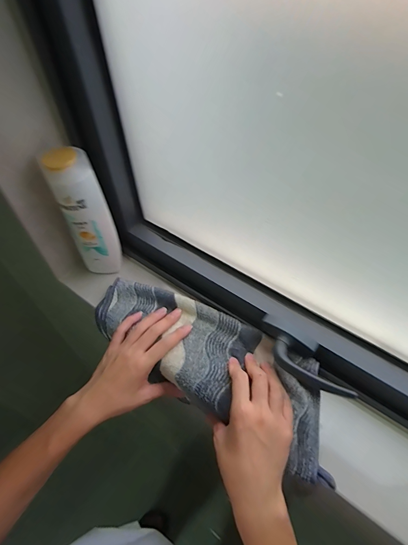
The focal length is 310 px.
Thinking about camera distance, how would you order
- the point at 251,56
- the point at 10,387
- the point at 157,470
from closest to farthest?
the point at 251,56 < the point at 10,387 < the point at 157,470

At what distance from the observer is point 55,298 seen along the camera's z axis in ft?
3.88

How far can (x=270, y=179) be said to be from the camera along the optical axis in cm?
59.7

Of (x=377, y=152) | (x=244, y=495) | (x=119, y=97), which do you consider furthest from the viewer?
(x=377, y=152)

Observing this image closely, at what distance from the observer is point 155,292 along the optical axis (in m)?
0.48

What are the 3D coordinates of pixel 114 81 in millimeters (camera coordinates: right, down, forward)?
(-106, -227, 371)

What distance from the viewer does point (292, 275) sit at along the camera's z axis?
24.76 inches

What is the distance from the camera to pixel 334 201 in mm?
590

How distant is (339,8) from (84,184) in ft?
1.48

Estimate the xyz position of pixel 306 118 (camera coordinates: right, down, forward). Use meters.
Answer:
(0.179, -0.268, 0.543)

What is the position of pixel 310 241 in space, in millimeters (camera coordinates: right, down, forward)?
(210, -61, 614)

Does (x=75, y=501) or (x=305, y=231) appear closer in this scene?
(x=305, y=231)

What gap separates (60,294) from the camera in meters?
1.20

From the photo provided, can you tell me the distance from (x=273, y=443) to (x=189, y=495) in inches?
47.22

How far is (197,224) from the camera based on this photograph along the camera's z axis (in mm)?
606

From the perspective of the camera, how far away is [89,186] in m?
0.41

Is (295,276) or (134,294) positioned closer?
(134,294)

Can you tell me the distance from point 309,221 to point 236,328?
28.9 centimetres

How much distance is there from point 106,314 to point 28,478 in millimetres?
220

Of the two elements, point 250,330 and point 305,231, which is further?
point 305,231

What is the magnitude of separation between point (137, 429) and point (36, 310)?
663mm

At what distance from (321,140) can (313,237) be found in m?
0.17

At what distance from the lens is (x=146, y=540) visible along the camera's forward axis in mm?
446
